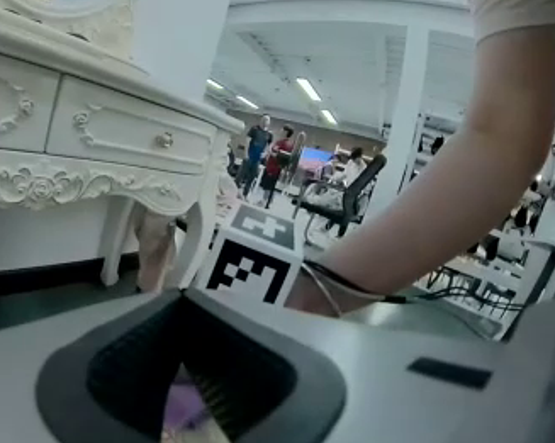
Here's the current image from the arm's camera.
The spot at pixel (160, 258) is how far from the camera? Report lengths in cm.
84.8 centimeters.
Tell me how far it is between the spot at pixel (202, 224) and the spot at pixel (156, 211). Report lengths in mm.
209 millimeters.
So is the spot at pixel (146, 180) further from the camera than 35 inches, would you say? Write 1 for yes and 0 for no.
0
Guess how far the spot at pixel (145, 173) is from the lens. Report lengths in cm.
42.1 centimeters.
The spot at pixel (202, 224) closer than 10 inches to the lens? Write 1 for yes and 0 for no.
0
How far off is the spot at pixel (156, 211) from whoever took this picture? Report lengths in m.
0.489 meters.
